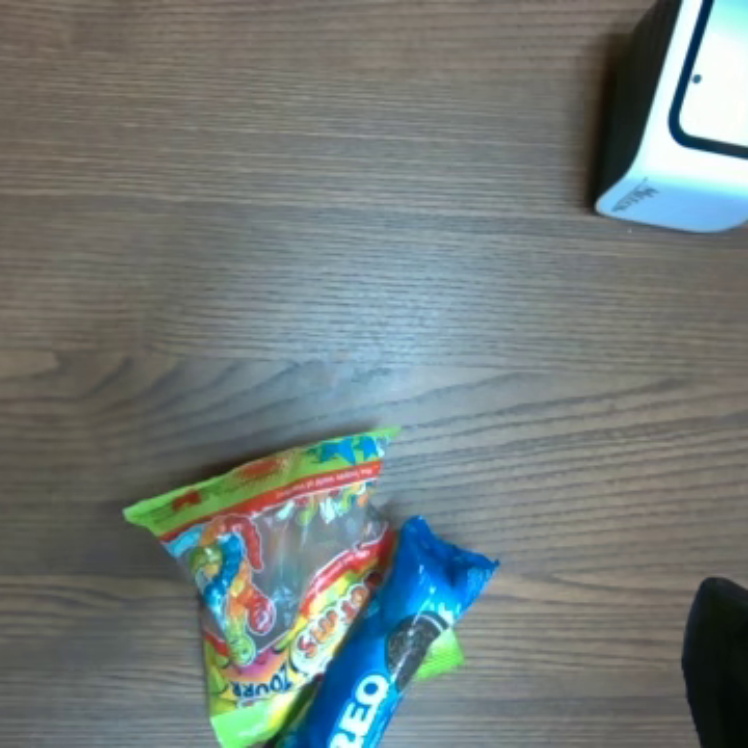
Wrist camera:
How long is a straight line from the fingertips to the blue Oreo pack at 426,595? approx. 0.259 metres
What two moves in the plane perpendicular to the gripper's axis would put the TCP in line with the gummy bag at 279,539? 0.020 metres left / 0.145 metres down
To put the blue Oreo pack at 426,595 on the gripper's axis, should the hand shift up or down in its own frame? down
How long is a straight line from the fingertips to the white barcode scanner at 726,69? approx. 0.372 metres
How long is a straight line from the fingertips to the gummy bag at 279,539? approx. 0.241 metres
